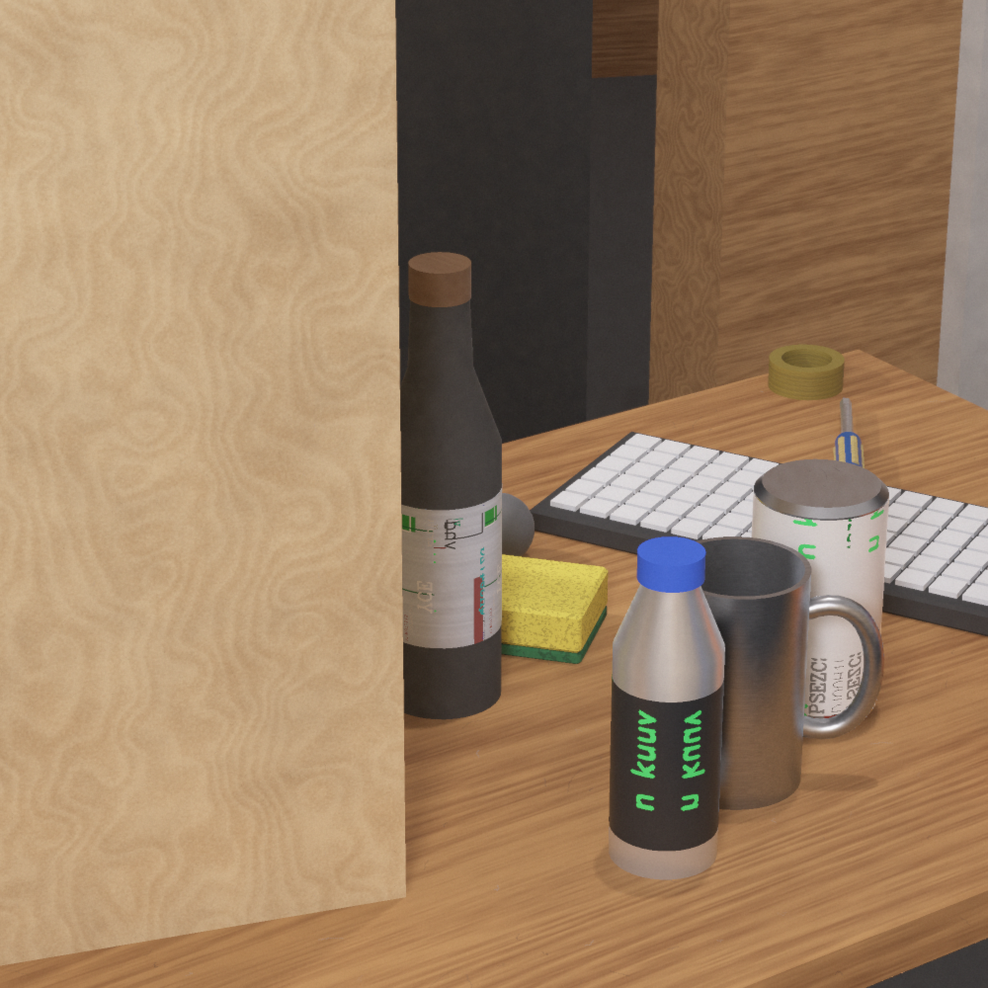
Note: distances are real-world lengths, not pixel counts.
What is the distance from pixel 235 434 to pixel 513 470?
559 millimetres

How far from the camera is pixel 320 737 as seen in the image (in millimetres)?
1283

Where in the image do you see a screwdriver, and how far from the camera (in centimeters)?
(848,439), 176.2 centimeters

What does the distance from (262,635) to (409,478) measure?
0.197 meters

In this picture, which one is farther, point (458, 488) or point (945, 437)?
point (945, 437)

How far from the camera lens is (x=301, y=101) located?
1165 mm

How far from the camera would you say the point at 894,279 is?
3033 millimetres

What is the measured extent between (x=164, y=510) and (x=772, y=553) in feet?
1.085

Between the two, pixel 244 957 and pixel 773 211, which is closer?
pixel 244 957

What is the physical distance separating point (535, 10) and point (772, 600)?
84.1 cm

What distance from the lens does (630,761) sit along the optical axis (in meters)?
1.326

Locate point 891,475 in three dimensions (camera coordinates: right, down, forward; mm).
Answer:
(235, -11, 1755)

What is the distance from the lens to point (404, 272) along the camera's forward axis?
2111 millimetres

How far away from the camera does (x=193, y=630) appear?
1.243 meters

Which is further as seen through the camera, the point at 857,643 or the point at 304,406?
the point at 857,643

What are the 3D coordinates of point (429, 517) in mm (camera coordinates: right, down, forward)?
(-31, 11, 1435)

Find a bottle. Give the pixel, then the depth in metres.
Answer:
(448, 504), 1.432 metres

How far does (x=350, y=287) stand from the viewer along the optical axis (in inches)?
47.37

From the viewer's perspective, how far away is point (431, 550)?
1.442 meters
